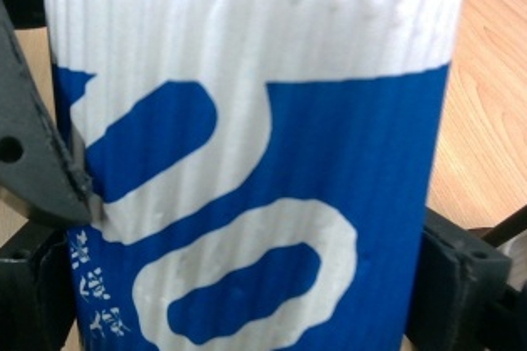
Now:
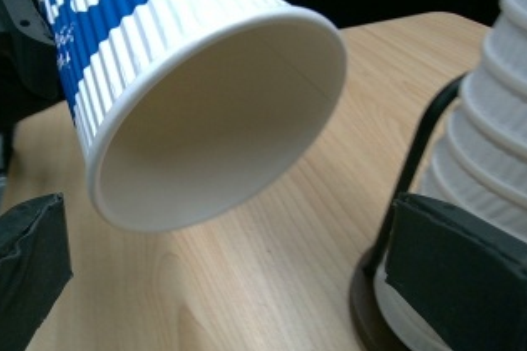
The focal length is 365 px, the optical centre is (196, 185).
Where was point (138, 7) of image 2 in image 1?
moved
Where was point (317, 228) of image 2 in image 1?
hidden
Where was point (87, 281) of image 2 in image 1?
hidden
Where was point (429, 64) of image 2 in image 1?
[516, 9]
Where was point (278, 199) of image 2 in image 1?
hidden
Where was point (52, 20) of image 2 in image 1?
moved
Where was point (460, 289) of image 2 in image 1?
on the gripper
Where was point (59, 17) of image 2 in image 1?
moved
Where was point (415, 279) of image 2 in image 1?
on the gripper
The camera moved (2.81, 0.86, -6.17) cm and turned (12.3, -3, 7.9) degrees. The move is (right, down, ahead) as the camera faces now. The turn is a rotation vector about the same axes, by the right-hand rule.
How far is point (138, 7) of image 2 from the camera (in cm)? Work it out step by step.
In image 1: it moved, so can't triangulate
Depth ≈ 8.7 cm
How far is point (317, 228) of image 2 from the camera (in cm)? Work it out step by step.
In image 1: hidden, so can't triangulate
Depth ≈ 25.5 cm
